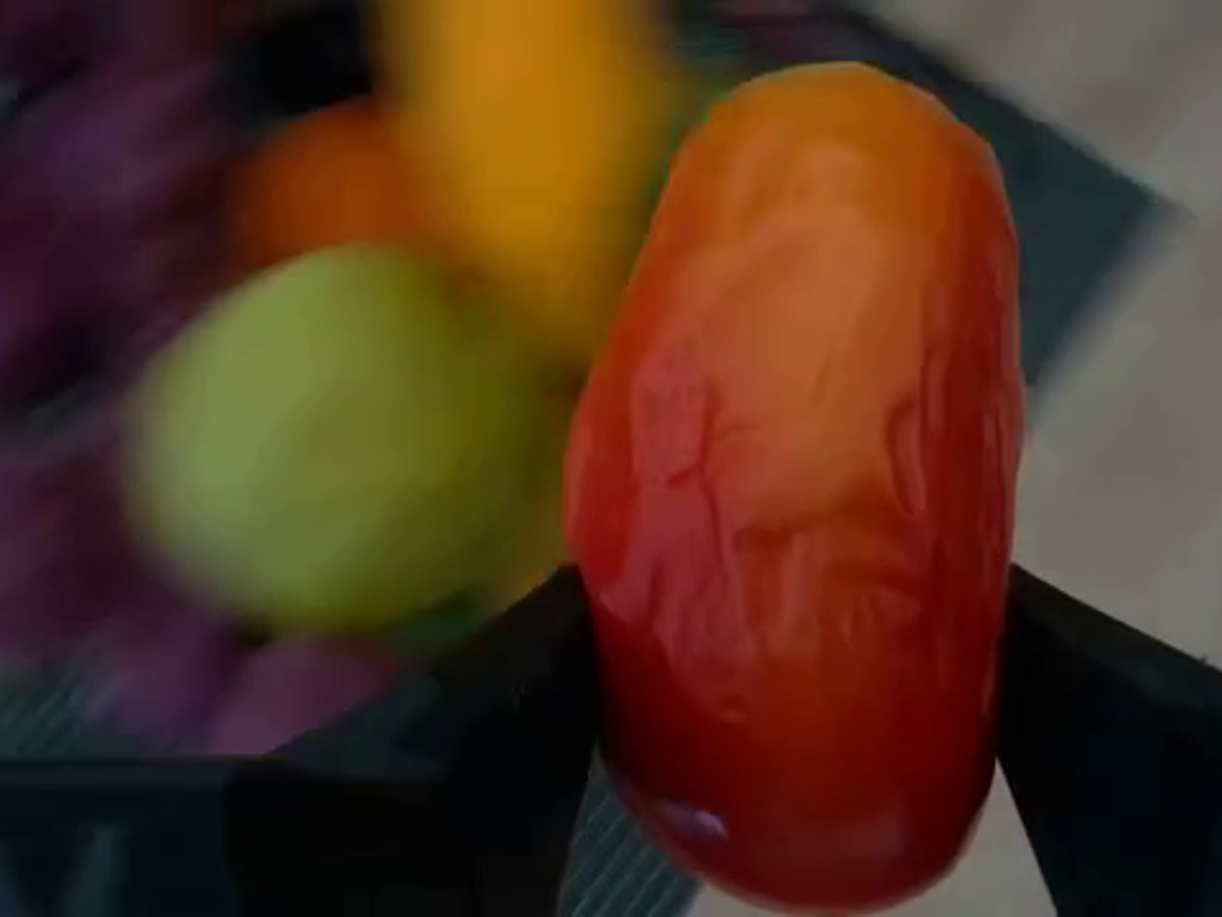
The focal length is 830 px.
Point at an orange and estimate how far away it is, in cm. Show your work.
Position in the image: (322, 182)
Edges: (234, 197), (407, 166)
Apparent size = sqrt((407 - 234)**2 + (197 - 166)**2) = 176 px
Actual size ~ 4.0 cm
Depth = focal length * actual size / apparent size = 830 * 4.0 / 176 = 18.9 cm
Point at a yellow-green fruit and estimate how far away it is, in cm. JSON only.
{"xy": [372, 408], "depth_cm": 16.2}
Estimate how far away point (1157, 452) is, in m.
0.31
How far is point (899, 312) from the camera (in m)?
0.08
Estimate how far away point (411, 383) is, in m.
0.17
